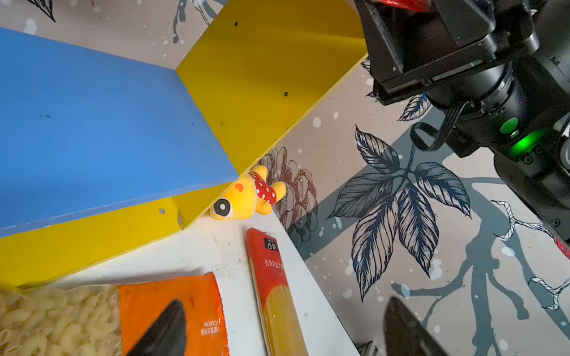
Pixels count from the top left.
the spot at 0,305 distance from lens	26.9 centimetres
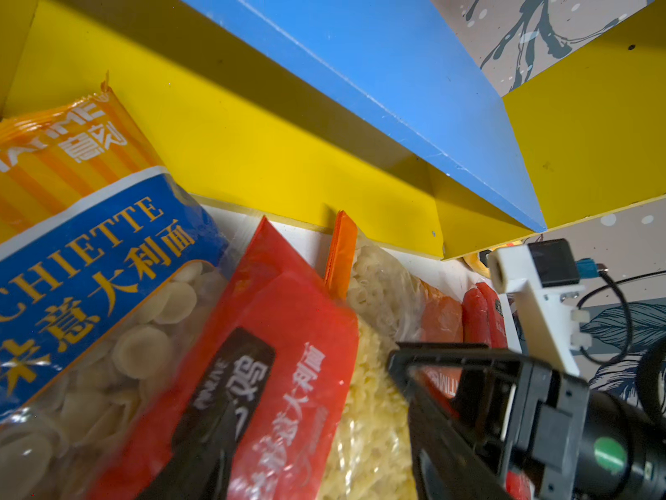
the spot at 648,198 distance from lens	30.9 centimetres
